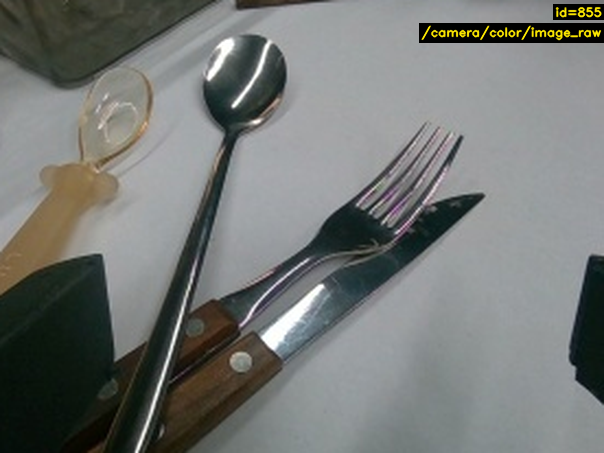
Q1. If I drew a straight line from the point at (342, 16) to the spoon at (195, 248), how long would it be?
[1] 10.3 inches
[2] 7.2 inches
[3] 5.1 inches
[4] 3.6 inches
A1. [2] 7.2 inches

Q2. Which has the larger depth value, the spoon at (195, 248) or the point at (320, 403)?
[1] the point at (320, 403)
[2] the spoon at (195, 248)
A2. [2] the spoon at (195, 248)

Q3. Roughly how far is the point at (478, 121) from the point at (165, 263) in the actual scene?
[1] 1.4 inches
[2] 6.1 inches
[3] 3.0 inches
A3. [2] 6.1 inches

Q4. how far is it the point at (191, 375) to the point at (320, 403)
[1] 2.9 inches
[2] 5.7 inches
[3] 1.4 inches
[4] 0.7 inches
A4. [3] 1.4 inches

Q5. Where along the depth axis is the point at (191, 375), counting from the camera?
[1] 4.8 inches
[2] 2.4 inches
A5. [1] 4.8 inches

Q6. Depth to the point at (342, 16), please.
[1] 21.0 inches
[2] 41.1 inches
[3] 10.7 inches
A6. [3] 10.7 inches

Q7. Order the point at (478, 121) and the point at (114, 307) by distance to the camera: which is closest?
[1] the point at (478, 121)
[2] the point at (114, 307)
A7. [2] the point at (114, 307)

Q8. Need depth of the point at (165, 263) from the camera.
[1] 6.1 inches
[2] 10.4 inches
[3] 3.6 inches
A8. [1] 6.1 inches

